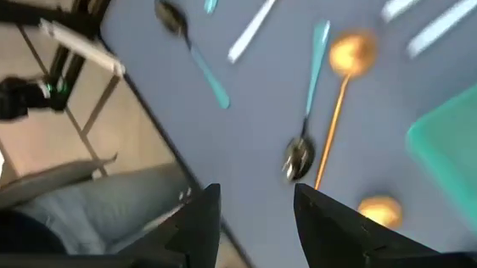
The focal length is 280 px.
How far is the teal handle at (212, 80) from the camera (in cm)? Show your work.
Real size: about 11.1 cm
Edges: (194, 47), (227, 107)
Size in pixels = sqrt((227 - 194)^2 + (107 - 47)^2) = 68 px
Depth = focal length * real size / size in pixels = 280 * 11.1 / 68 = 45.7 cm
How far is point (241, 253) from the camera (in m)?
0.487
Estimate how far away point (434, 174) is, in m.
0.301
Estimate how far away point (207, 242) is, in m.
0.075
